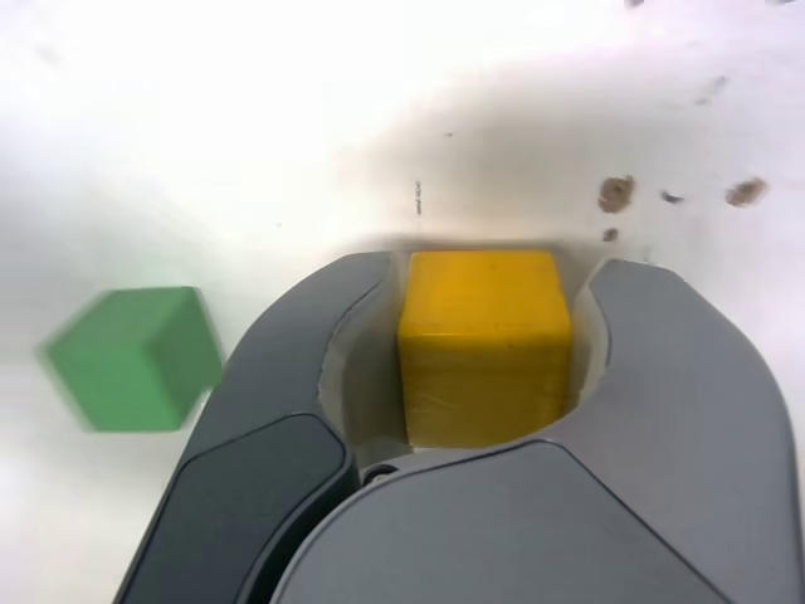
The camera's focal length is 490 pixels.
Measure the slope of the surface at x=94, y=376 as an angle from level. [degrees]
3
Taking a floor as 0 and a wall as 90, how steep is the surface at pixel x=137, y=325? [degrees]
89
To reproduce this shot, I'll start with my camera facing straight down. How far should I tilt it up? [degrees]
33
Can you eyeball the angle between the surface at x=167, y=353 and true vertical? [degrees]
1
